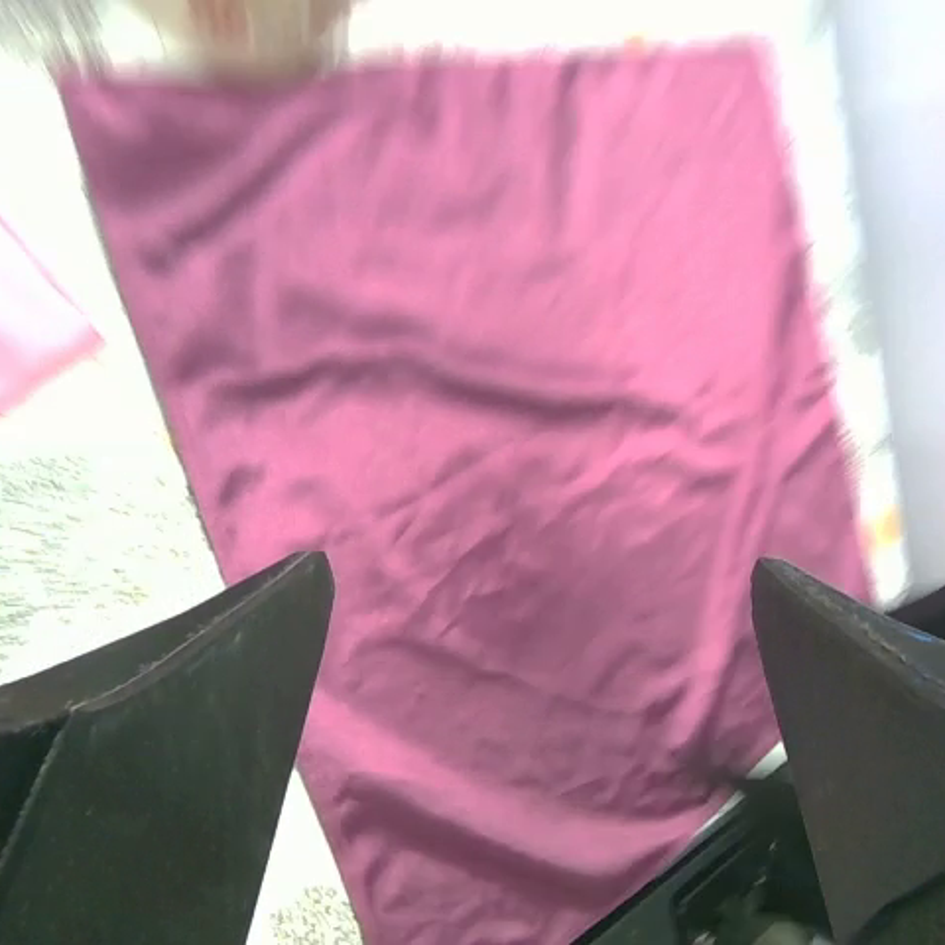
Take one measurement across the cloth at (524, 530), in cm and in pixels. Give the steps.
Physical size ≈ 47.2 cm
Edge pixels: (409, 65), (617, 900)
Size in the image = √((617 - 409)² + (900 - 65)²) = 861 px
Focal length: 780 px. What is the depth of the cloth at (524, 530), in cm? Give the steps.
Distance from the camera = focal length × physical size / size in the image = 780 × 47.2 / 861 = 42.8 cm
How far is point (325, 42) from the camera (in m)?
0.344
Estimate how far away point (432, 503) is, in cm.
38.1
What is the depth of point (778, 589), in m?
0.133
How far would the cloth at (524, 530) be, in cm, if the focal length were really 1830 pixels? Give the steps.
Distance from the camera = focal length × physical size / size in the image = 1830 × 47.2 / 861 = 100.3 cm
